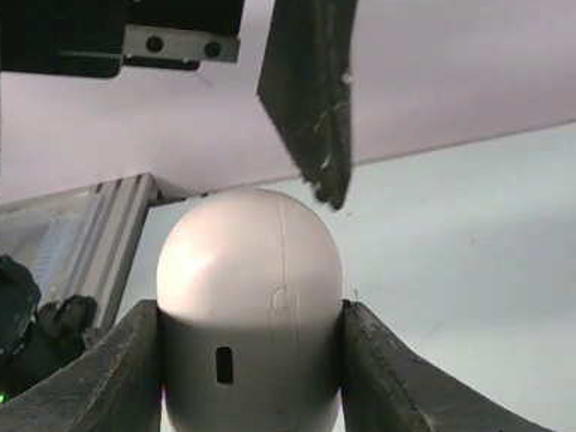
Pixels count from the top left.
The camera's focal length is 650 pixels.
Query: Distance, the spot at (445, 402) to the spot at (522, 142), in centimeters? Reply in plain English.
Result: Best guess: 63.7 cm.
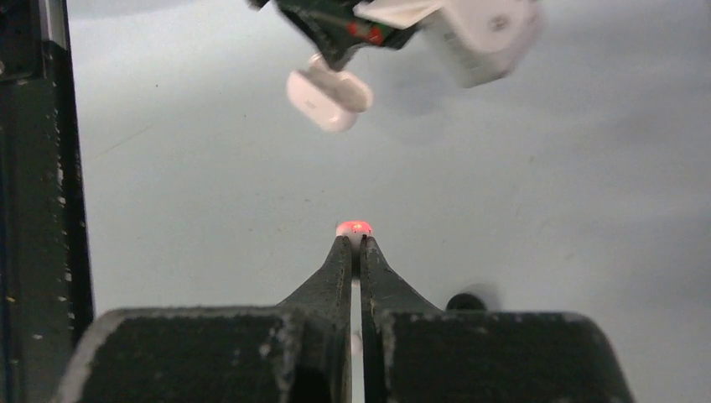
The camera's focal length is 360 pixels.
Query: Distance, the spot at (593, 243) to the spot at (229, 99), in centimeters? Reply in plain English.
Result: Best guess: 40.0 cm.
